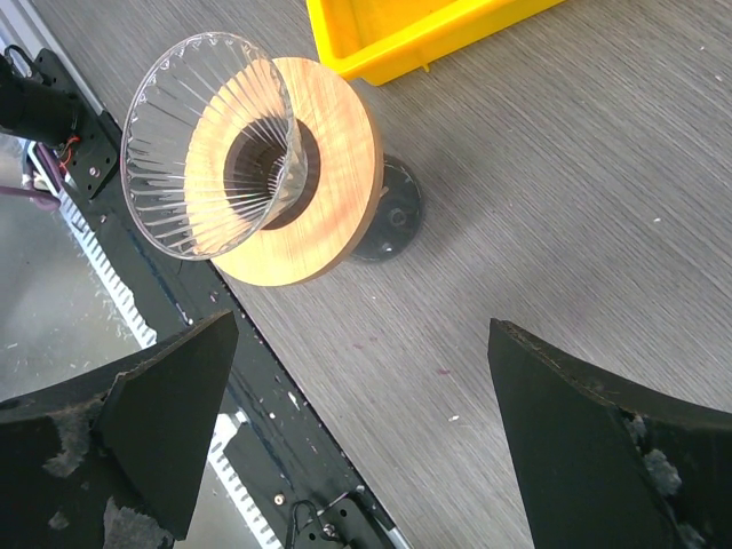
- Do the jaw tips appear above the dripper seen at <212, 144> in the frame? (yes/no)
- No.
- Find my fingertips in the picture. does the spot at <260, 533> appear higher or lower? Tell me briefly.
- The spot at <260, 533> is lower in the picture.
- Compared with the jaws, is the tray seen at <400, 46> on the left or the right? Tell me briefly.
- My answer: right.
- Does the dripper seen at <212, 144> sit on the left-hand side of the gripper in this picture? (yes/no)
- Yes
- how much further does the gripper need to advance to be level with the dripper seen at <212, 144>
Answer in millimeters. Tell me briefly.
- Roughly 128 mm.
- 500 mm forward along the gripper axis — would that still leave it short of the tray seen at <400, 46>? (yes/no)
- No
